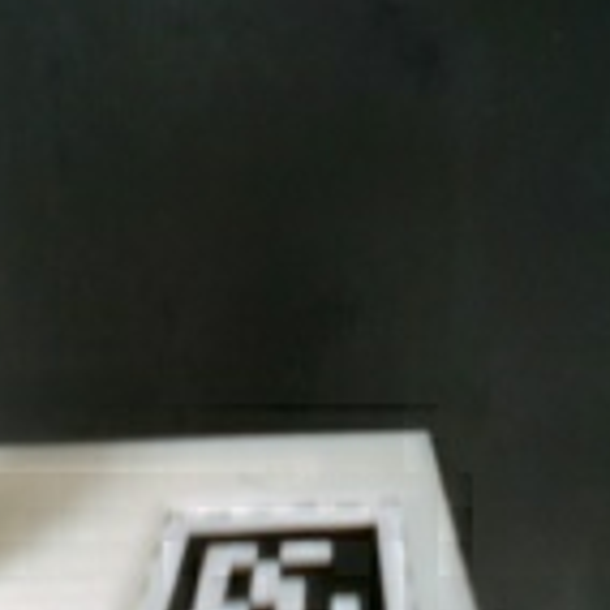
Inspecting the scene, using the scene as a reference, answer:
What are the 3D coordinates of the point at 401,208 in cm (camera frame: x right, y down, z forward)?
(1.8, -1.0, 12.8)

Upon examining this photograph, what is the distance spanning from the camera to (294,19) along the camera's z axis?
0.411 ft

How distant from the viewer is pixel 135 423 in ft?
0.451

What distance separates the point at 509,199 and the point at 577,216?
0.043 feet

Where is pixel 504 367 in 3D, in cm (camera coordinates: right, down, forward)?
(3.9, 0.7, 13.1)

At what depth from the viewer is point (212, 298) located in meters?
0.133

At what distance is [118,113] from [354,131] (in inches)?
1.74

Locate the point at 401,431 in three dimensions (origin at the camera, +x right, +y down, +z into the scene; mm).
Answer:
(19, 14, 134)

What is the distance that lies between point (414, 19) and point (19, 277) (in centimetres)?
8.0

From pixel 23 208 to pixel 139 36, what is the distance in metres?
0.030

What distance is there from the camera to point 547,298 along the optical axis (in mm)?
128

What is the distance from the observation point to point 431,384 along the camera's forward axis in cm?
13.2

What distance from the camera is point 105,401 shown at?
137mm

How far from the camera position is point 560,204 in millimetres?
126

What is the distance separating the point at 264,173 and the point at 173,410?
0.107 ft

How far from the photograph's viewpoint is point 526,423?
0.132m

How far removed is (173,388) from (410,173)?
52mm

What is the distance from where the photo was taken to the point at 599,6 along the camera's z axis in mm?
121
